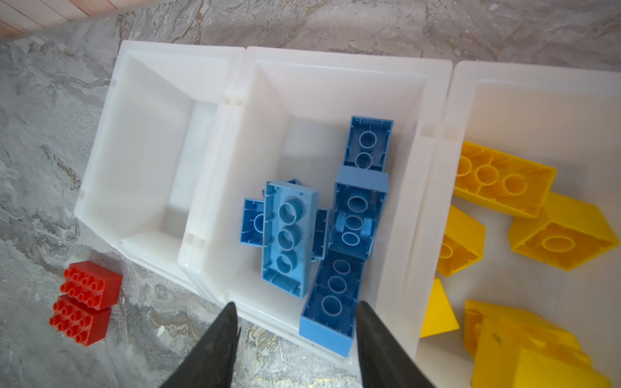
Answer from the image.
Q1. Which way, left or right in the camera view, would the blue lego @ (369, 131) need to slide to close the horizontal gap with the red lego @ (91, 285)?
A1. left

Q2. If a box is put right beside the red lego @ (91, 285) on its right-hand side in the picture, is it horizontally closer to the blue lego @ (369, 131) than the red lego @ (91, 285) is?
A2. yes

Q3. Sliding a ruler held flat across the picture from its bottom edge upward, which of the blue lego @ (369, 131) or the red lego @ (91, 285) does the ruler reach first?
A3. the red lego

